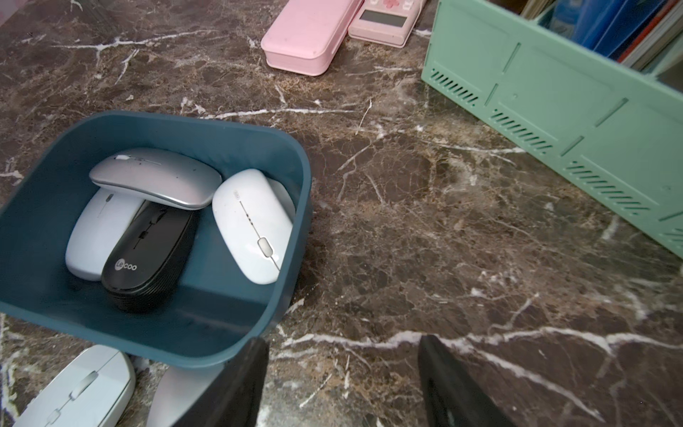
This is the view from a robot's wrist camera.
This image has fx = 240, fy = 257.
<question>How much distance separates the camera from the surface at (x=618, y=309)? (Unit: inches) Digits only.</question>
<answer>7.3</answer>
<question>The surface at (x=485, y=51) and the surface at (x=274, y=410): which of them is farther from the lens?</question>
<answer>surface at (x=485, y=51)</answer>
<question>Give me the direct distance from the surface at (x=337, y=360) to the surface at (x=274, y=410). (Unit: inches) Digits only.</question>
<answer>2.3</answer>
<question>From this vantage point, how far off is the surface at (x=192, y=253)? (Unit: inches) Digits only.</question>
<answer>9.2</answer>
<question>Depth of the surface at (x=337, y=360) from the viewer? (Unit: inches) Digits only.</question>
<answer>7.5</answer>
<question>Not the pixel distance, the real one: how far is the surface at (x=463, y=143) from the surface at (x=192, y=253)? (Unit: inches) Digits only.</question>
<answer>11.6</answer>
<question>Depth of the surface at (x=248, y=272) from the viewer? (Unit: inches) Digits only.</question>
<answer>8.0</answer>
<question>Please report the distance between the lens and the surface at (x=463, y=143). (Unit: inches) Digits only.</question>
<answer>9.9</answer>
